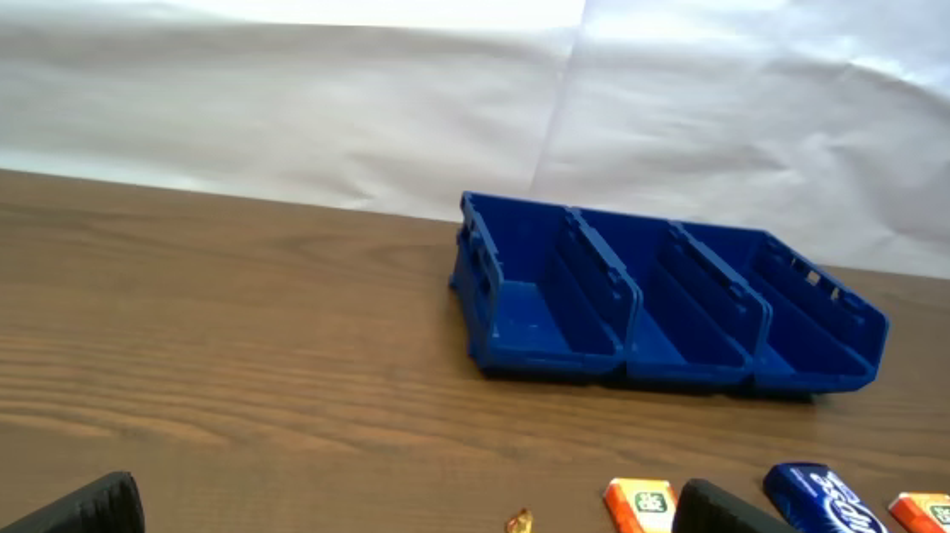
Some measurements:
Left or right: which way does the blue three-compartment tray near x=606, y=295 travel to reach the blue pack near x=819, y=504 in this shot? Right
From what you can see on screen, is the blue pack up or down from the blue three-compartment tray near x=606, y=295? Down
Picture the gripper moving 20cm forward the way it points: would its fingertips end up short of the blue pack? No
